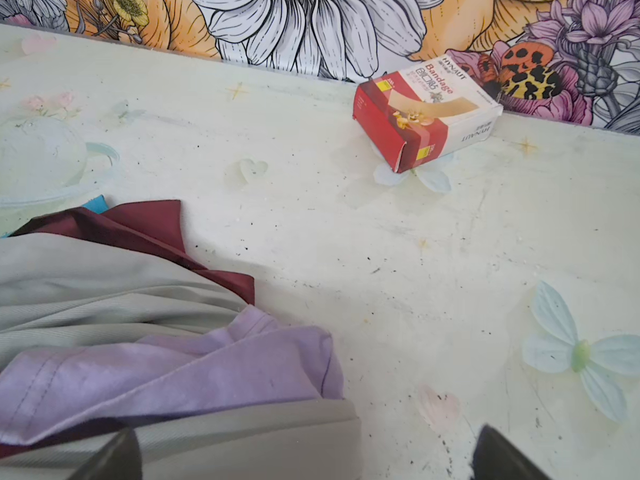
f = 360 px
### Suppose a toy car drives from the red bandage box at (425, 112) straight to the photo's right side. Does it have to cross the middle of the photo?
no

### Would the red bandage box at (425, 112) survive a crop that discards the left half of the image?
yes

